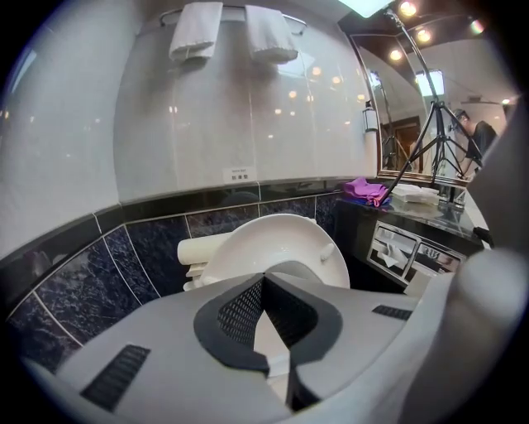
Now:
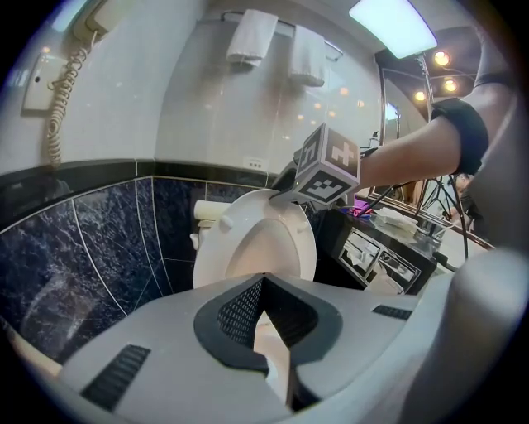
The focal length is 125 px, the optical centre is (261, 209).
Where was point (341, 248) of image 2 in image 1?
[368, 248]
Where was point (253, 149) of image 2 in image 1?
[232, 157]
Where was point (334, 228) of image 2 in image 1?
[353, 225]
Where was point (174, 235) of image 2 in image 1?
[171, 283]
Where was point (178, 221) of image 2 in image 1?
[168, 267]
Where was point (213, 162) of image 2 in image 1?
[186, 188]
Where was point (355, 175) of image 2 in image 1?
moved
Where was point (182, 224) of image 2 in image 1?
[174, 269]
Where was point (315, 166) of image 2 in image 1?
moved
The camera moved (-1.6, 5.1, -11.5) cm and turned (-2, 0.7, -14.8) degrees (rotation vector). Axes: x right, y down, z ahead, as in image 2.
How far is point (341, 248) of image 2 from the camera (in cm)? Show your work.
In image 1: (368, 248)
Lens distortion: too large to triangulate
Estimated depth: about 50.0 cm
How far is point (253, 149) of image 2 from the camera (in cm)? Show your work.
In image 1: (232, 157)
Lens distortion: small
Without the rotation = (232, 157) rotated by (2, -0.7, 14.8) degrees = (245, 146)
Parallax in x = 245 - 253 = -8 px, too small to triangulate
Estimated depth: about 45.6 cm
